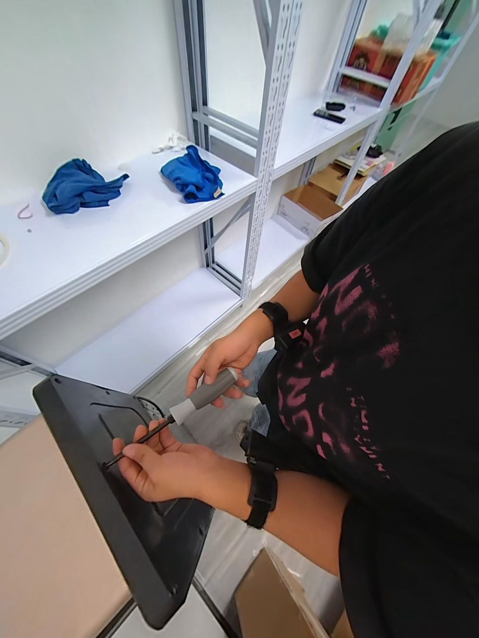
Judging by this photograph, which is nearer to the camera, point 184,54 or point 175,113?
point 184,54

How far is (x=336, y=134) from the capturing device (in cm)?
109.3

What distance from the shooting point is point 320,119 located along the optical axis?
1186mm

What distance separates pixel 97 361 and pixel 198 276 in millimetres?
796

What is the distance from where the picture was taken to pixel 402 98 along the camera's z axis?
1.34 m

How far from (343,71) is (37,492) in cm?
225.5

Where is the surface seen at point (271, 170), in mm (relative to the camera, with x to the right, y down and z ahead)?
(126, -588, 850)

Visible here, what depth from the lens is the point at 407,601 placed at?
18.0cm

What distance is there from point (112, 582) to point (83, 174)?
3.052 ft

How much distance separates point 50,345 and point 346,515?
4.390 feet

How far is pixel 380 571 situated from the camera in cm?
20.4

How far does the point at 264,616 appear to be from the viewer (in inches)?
25.77

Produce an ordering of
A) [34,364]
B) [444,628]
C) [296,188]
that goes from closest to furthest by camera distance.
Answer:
[444,628] → [34,364] → [296,188]

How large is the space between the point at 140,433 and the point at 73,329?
1.13 m

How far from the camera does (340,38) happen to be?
3.932 feet

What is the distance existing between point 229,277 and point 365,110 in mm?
1225

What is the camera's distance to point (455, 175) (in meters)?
0.19

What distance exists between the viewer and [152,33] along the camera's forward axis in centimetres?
50.7

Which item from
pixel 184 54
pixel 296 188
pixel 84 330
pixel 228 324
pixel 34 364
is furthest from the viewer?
pixel 296 188

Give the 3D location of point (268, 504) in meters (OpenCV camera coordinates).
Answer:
(0.036, 0.225, 0.262)

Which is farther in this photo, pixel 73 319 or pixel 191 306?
pixel 191 306

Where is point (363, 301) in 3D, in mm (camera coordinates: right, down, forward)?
(140, -20, 242)

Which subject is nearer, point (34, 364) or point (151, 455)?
point (151, 455)
